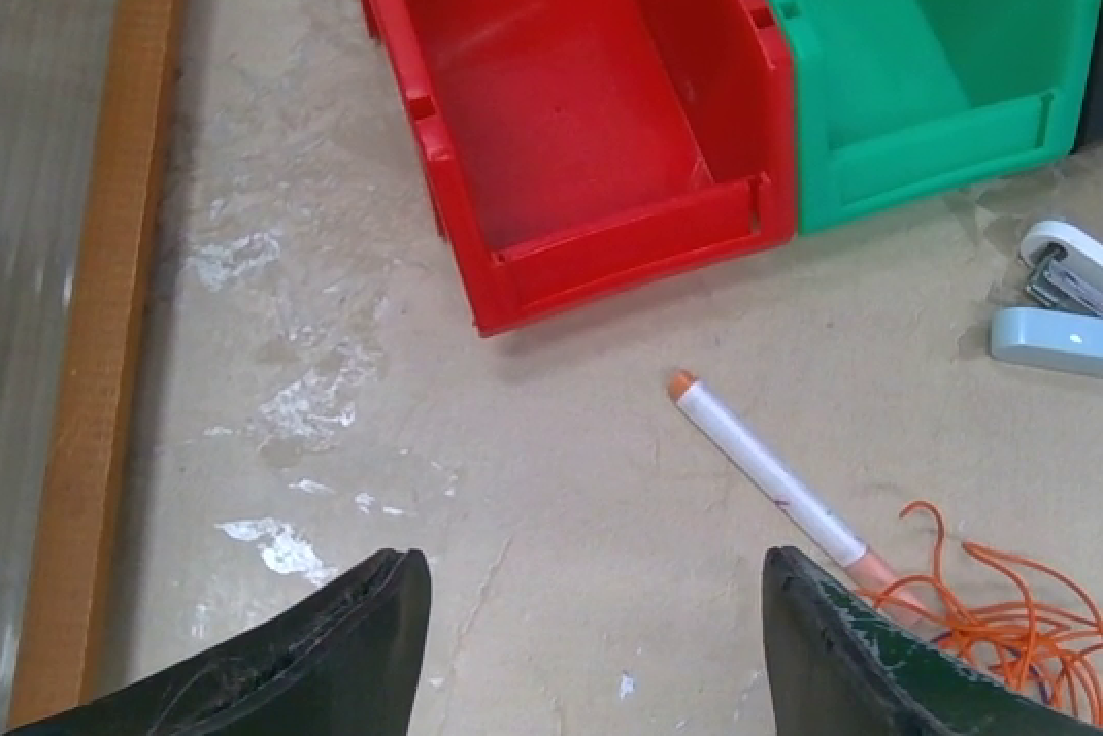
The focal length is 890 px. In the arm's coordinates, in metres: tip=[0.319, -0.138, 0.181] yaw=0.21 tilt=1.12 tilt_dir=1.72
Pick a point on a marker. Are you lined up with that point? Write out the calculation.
Marker: pixel (706, 411)
Where the gripper would land if it went straight down: (553, 626)
Gap right in the picture ≈ 0.053 m
Gap up in the picture ≈ 0.077 m
Picture right, in the arm's axes = (cos(yaw), sin(yaw)) = (cos(0.21), sin(0.21)) = (0.978, 0.208)
Picture up, in the arm's axes = (-sin(yaw), cos(yaw)) = (-0.208, 0.978)
Move = gap right · picture right + gap up · picture up = 0.053 · (0.978, 0.208) + 0.077 · (-0.208, 0.978) = (0.036, 0.086) m
New position = tip + move = (0.319, -0.138) + (0.036, 0.086) = (0.355, -0.052) m
Distance to move = √(0.036² + 0.086²) = 0.093 m
Lined up (within 0.02 m)? 0.093 ≥ 0.02, so no
